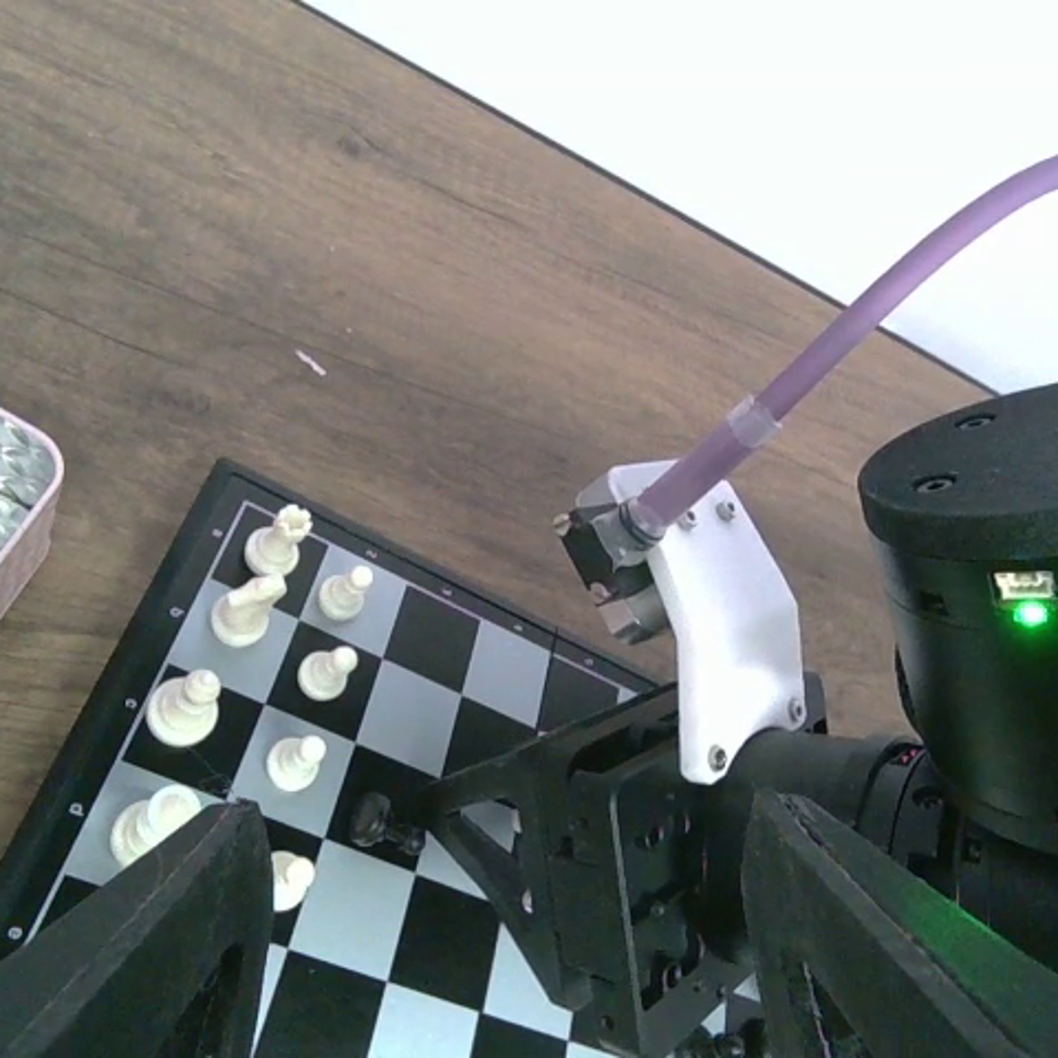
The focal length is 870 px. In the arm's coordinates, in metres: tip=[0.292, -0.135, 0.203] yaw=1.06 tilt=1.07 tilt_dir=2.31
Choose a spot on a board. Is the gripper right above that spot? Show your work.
Board: pixel (395, 959)
Where the gripper would land: (159, 978)
Error right in the picture ≈ 0.064 m
Error up in the picture ≈ 0.007 m
Picture right, in the arm's axes = (cos(yaw), sin(yaw)) = (cos(1.06), sin(1.06)) = (0.489, 0.872)
Picture up, in the arm's axes = (-sin(yaw), cos(yaw)) = (-0.872, 0.489)
Move = error right × picture right + error up × picture up = 0.064 × (0.489, 0.872) + 0.007 × (-0.872, 0.489) = (0.025, 0.059) m
Target = tip + move = (0.292, -0.135) + (0.025, 0.059) = (0.317, -0.076) m
Distance to move = √(0.025² + 0.059²) = 0.064 m
Lined up (within 0.02 m)? 0.064 ≥ 0.02, so no
